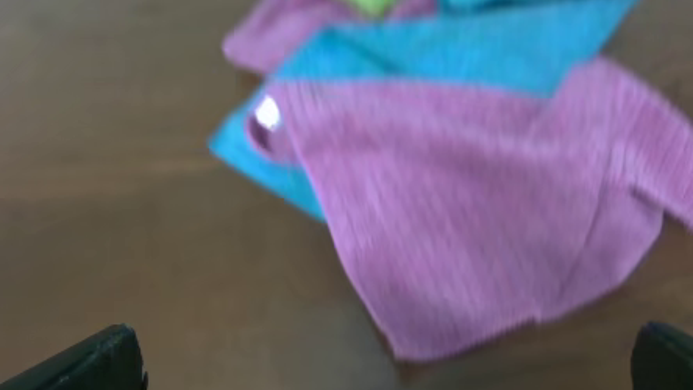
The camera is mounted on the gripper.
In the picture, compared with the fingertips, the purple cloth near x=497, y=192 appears higher.
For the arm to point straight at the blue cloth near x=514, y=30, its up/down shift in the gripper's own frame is 1.9cm up.
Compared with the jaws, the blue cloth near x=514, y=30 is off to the right.
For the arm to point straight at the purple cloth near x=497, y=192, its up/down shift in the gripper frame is 4.8cm down.
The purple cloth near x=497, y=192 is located 18.7cm from the end effector's fingertips.
